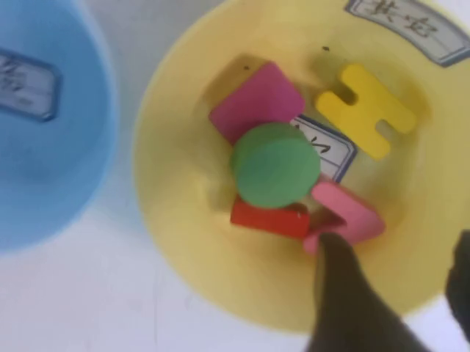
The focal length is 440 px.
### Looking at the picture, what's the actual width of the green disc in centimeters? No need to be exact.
About 3 cm.

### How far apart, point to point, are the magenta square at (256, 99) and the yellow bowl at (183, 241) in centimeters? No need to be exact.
The distance is about 6 cm.

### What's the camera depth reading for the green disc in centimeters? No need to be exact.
Estimated at 16 cm.

